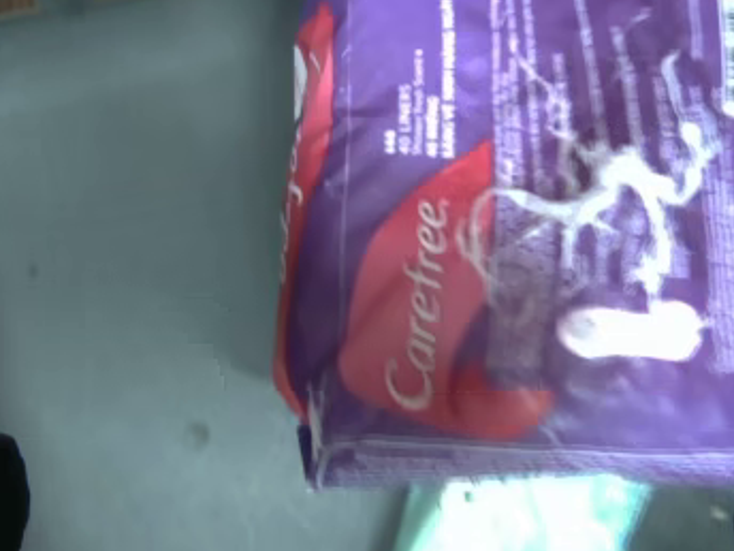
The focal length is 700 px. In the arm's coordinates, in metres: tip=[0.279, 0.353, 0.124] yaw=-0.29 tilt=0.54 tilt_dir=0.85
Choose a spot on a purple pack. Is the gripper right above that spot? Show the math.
Purple pack: at (560, 312)
Where the gripper would land: (319, 417)
Offset right in the image ≈ 0.045 m
Offset up in the image ≈ 0.020 m
Image right, in the arm's axes = (cos(yaw), sin(yaw)) = (cos(-0.29), sin(-0.29)) = (0.958, -0.286)
Image up, in the arm's axes = (-sin(yaw), cos(yaw)) = (0.286, 0.958)
Move = offset right * image right + offset up * image up = 0.045 * (0.958, -0.286) + 0.020 * (0.286, 0.958) = (0.049, 0.006) m
Goal = tip + move = (0.279, 0.353) + (0.049, 0.006) = (0.328, 0.359) m
Length of the move = sqrt(0.049^2 + 0.006^2) = 0.049 m
Lined up (within 0.02 m)? 0.049 >= 0.02, so no
